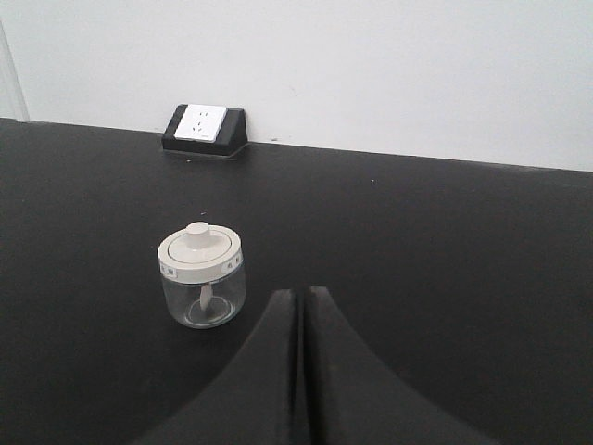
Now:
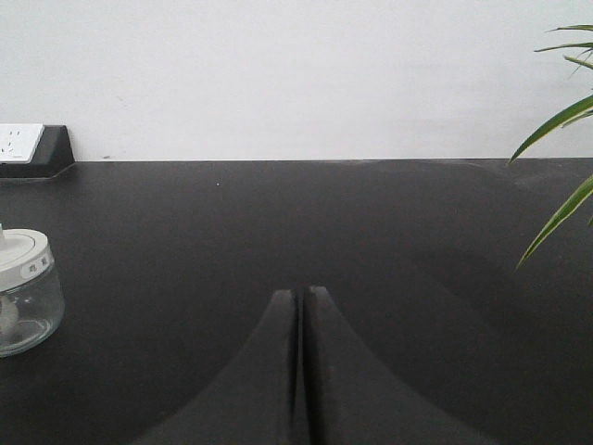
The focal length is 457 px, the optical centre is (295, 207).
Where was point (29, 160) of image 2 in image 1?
[213, 140]
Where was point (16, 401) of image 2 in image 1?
[210, 370]
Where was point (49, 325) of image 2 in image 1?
[233, 307]
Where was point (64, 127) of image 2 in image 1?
[242, 111]
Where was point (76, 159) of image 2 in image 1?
[249, 140]
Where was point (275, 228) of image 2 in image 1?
[428, 239]
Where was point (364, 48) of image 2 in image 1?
[552, 49]
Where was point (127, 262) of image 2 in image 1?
[292, 255]
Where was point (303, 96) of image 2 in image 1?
[473, 96]
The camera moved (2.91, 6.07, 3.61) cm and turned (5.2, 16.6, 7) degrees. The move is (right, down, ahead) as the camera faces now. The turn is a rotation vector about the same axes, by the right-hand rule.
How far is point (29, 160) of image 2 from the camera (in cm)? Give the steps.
Same point in image 1: (213, 140)
Lens distortion: small
Corrected for the turn = (213, 140) rotated by (-5.2, -16.6, -7) degrees = (60, 197)
Shift in y = 197 − 160 = 37 px
Pixels from centre = 197 − 207 = -10 px
Depth = (focal length × move down − pixels from centre × move ahead) ÷ shift = (457 × 6.07 − (-10) × 3.61) ÷ 37 = (2773.99 − (-36.1)) ÷ 37 = 2810.09 ÷ 37 = 75.9 cm
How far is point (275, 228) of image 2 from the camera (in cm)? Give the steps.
Same point in image 1: (428, 239)
Lens distortion: small
Corrected for the turn = (428, 239) rotated by (-5.2, -16.6, -7) degrees = (298, 271)
Shift in y = 271 − 228 = 43 px
Pixels from centre = 271 − 207 = 64 px
Depth = (focal length × move down − pixels from centre × move ahead) ÷ shift = (457 × 6.07 − 64 × 3.61) ÷ 43 = (2773.99 − 231.04) ÷ 43 = 2542.95 ÷ 43 = 59.1 cm
